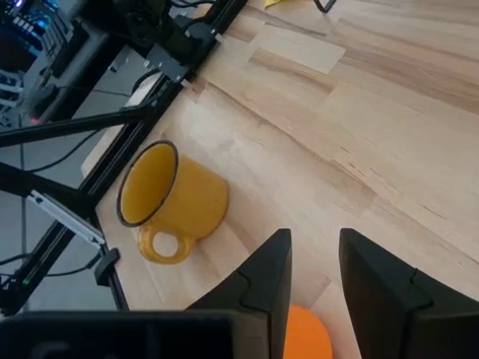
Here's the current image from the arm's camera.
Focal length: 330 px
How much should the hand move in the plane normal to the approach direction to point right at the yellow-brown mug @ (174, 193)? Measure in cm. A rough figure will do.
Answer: 14cm to the left, 8cm down
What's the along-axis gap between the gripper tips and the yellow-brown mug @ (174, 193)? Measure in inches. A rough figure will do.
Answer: 9in
